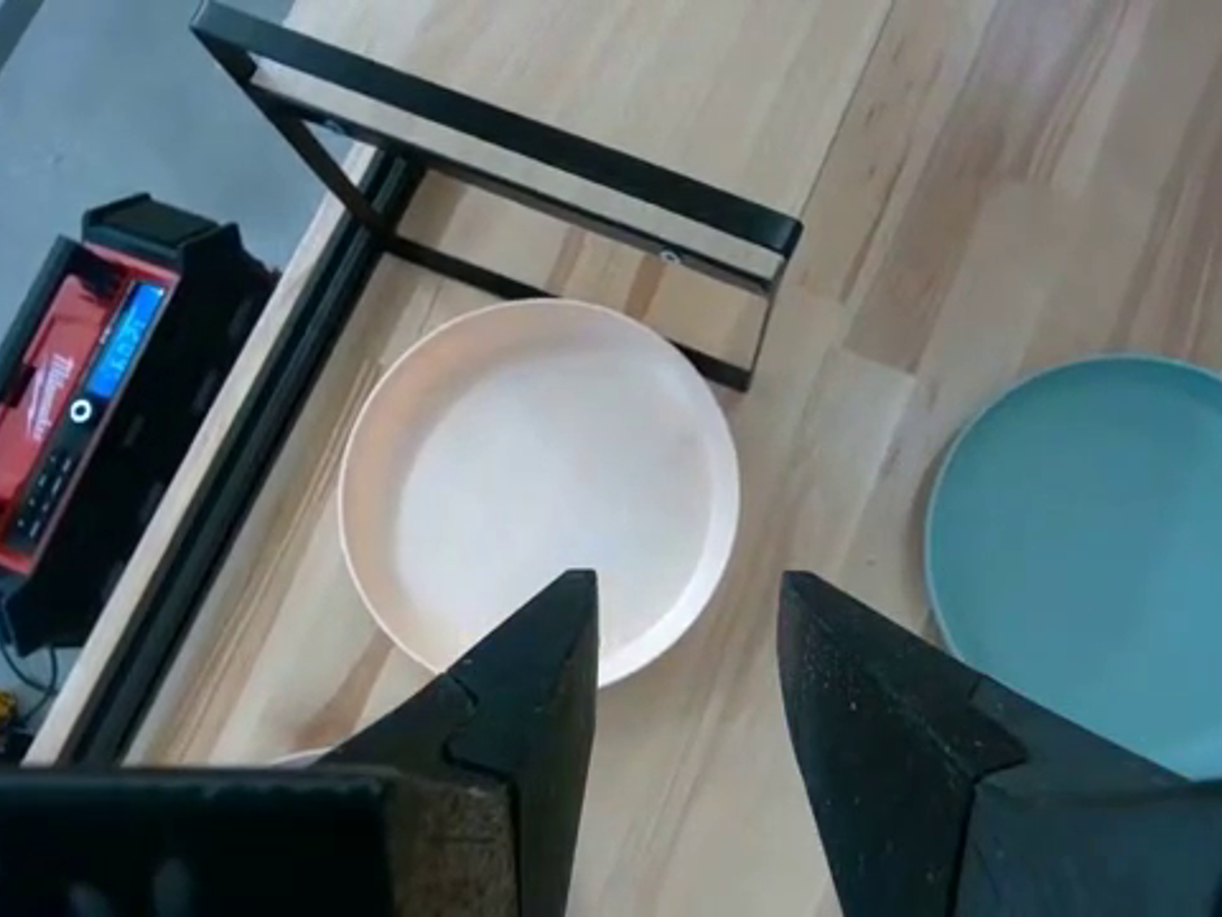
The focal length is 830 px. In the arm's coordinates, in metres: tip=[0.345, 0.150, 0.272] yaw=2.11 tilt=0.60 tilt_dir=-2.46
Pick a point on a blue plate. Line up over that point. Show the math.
Blue plate: pixel (1146, 561)
Going straight down, the gripper lands at: (705, 657)
Gap right in the image: about 0.202 m
Gap up in the image: about 0.042 m
Image right, in the arm's axes = (cos(yaw), sin(yaw)) = (cos(2.11), sin(2.11)) = (-0.513, 0.858)
Image up, in the arm's axes = (-sin(yaw), cos(yaw)) = (-0.858, -0.513)
Move = gap right * image right + gap up * image up = 0.202 * (-0.513, 0.858) + 0.042 * (-0.858, -0.513) = (-0.140, 0.152) m
Target = tip + move = (0.345, 0.150) + (-0.140, 0.152) = (0.205, 0.302) m
Length of the move = sqrt((-0.140)^2 + 0.152^2) = 0.207 m
Lined up already (within 0.02 m)? 0.207 >= 0.02, so no
